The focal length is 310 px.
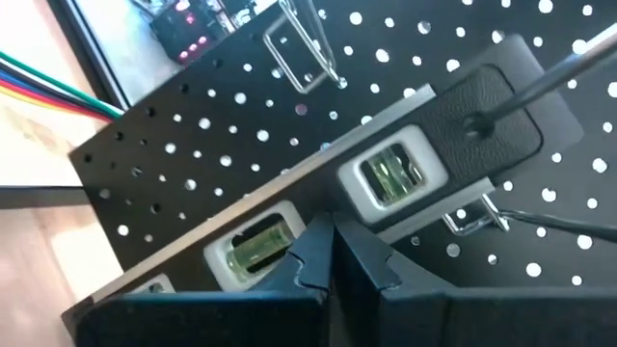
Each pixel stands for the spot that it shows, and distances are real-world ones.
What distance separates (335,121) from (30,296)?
0.587 ft

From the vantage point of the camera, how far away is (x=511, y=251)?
152 millimetres

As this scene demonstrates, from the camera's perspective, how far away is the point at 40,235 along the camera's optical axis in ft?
0.58

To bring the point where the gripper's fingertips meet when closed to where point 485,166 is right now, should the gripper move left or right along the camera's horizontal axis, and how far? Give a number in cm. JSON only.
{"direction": "right", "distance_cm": 5.1}

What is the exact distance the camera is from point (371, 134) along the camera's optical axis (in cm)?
11.4

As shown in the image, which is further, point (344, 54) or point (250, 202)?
point (344, 54)

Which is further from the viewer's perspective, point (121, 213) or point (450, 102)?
point (121, 213)

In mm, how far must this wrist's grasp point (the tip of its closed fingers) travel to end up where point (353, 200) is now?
11

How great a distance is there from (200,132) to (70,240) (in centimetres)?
10.7

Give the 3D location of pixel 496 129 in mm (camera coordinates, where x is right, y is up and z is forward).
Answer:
(65, 14, 106)

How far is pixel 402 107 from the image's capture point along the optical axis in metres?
0.11

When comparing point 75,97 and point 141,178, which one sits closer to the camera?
point 141,178

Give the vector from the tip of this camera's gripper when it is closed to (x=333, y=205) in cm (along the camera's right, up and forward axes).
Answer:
(-0.1, 0.6, 0.7)

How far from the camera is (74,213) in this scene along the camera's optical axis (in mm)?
203

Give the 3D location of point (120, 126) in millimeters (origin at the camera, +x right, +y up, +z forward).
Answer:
(-113, 27, 189)

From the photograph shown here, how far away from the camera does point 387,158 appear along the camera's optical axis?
114 mm

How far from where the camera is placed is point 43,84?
0.713 feet

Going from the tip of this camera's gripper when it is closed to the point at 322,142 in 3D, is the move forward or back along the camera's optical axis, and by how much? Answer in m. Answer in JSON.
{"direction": "forward", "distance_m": 0.057}

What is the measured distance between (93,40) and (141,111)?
7.93 inches

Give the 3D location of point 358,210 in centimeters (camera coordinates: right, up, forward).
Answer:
(1.9, -1.4, 11.4)

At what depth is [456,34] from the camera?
0.524 ft

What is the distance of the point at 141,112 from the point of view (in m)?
0.19

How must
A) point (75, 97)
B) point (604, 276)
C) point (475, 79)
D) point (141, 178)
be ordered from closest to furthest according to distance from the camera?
1. point (475, 79)
2. point (604, 276)
3. point (141, 178)
4. point (75, 97)

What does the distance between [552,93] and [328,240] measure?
9.3cm

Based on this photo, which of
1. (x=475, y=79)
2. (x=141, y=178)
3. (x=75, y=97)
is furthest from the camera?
(x=75, y=97)

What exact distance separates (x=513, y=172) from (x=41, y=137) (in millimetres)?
278
